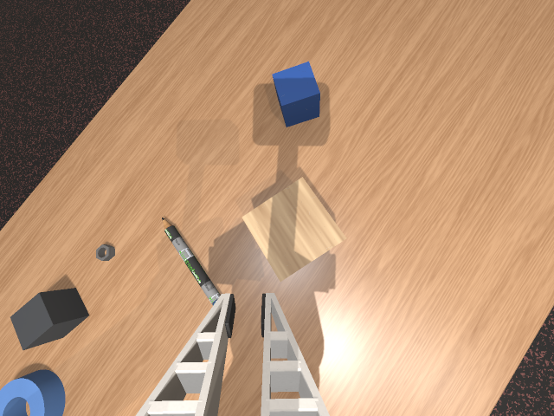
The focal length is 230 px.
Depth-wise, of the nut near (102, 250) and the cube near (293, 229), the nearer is the cube.
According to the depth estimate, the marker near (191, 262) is twenty-three centimetres from the camera.
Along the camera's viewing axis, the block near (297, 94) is twenty-two centimetres out.
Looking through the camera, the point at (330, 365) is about twenty-one centimetres away.
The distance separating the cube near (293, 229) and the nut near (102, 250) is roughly twenty-three centimetres.
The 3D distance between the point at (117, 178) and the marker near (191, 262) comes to fifteen centimetres.
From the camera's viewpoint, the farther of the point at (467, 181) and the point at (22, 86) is the point at (22, 86).
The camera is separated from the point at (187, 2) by one hundred twenty centimetres.
